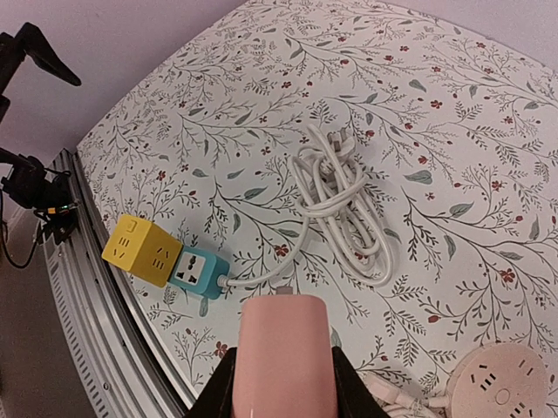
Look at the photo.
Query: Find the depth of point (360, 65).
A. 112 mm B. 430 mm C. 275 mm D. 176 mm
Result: B. 430 mm
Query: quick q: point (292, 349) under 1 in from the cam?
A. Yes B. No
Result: B. No
